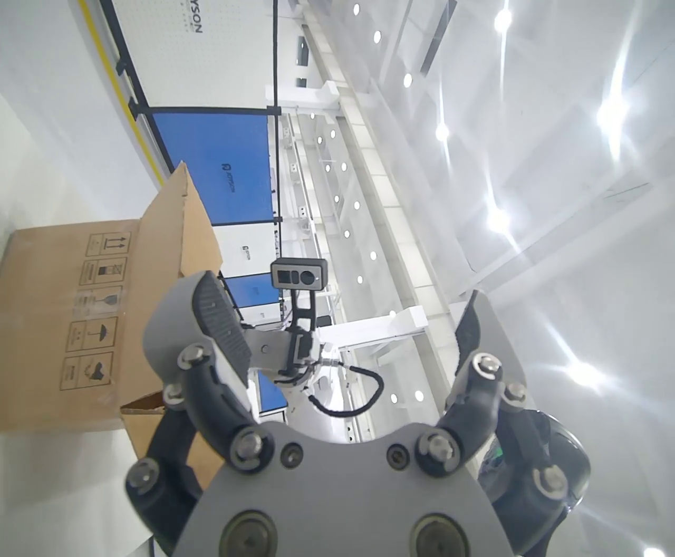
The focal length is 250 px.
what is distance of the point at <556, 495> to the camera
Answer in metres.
0.05 metres
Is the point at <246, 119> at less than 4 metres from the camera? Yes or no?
Yes
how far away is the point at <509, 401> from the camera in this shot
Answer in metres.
0.08 metres
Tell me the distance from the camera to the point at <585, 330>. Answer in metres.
3.45 metres
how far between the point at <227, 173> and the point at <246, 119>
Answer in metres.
0.61 metres
